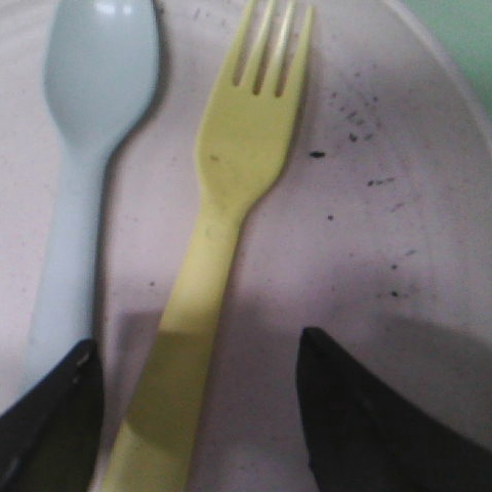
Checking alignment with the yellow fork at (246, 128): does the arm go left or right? Right, judging by the image.
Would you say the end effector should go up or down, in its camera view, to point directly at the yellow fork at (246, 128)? Shift up, then it points at the yellow fork at (246, 128).
